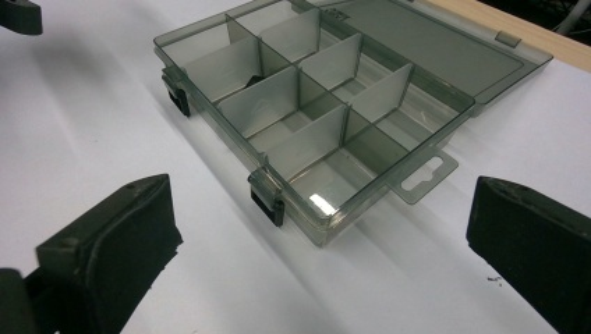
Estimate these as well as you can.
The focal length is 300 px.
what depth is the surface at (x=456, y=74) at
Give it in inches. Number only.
10

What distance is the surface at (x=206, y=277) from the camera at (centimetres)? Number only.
17

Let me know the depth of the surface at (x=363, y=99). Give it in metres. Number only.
0.19

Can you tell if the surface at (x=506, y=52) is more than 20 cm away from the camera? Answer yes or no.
yes

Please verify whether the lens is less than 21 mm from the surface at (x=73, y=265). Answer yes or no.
no

